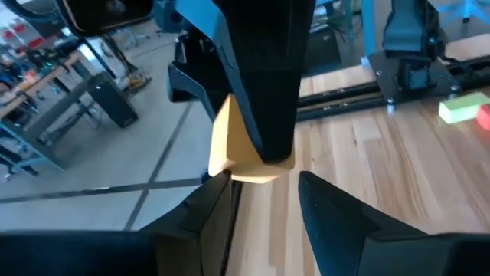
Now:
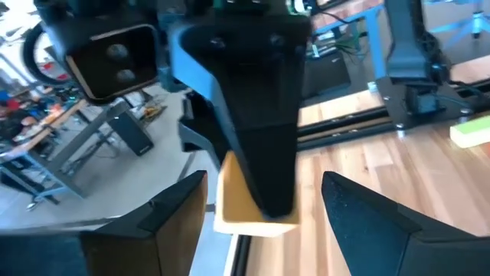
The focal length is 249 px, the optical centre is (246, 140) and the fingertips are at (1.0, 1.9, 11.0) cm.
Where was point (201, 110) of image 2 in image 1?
[196, 56]
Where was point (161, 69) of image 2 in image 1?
[158, 2]
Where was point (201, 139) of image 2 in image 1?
[196, 85]
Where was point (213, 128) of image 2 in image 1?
[209, 74]
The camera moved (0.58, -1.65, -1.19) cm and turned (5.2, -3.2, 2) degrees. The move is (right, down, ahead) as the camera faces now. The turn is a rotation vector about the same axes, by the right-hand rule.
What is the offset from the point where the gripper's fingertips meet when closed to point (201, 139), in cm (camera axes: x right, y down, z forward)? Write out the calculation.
Same point in image 1: (196, 85)
Lens distortion: small
With the camera's turn undone = (196, 85) rotated by (-5.2, 3.2, -2) degrees = (210, 110)
Disparity in y = 110 - 139 = -29 px
Pixels from centre = 110 - 140 = -30 px
Depth = (focal length * move down - pixels from centre * move ahead) / disparity = (249 * (-1.65) - (-30) * (-1.19)) / (-29) = (-410.85 - 35.7) / (-29) = -446.55 / (-29) = 15.4 cm
Right of the camera = (x - centre x) * depth / focal length = (201 - 246) * 15.4 / 249 = -2.8 cm
Down from the camera = (y - centre y) * depth / focal length = (139 - 140) * 15.4 / 249 = -0.1 cm
From the fingertips = (right, down, depth) - fingertips = (-2.8, -0.1, 15.4) - (1.0, 1.9, 11.0) = (-3.8, -2.0, 4.4) cm
Would the fingertips close on that exact spot? no
